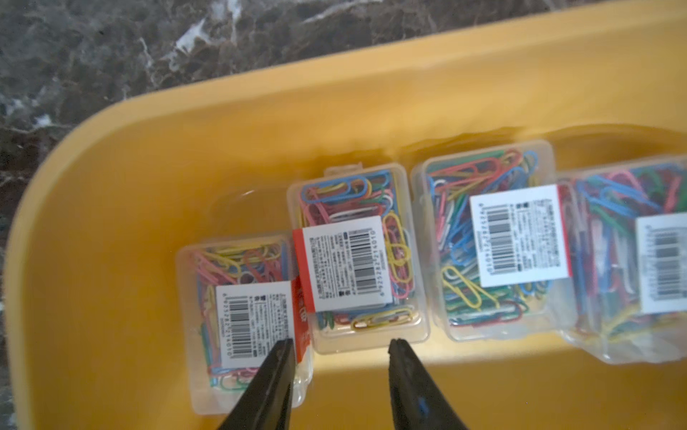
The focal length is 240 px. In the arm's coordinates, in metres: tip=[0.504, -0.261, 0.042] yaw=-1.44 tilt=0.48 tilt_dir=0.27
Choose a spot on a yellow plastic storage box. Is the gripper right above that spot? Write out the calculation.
Yellow plastic storage box: pixel (111, 186)
Where the gripper would land: (341, 341)
Gap right in the image ~ -0.070 m
Gap up in the image ~ 0.060 m
Image right, in the arm's axes = (cos(yaw), sin(yaw)) = (cos(-1.44), sin(-1.44)) = (0.130, -0.991)
Image up, in the arm's axes = (-sin(yaw), cos(yaw)) = (0.991, 0.130)
Move = gap right * image right + gap up * image up = -0.070 * (0.130, -0.991) + 0.060 * (0.991, 0.130) = (0.050, 0.077) m
New position = tip + move = (0.504, -0.261) + (0.050, 0.077) = (0.554, -0.184) m
Distance to move = sqrt(0.050**2 + 0.077**2) = 0.092 m
Lined up (within 0.02 m)? 0.092 >= 0.02, so no
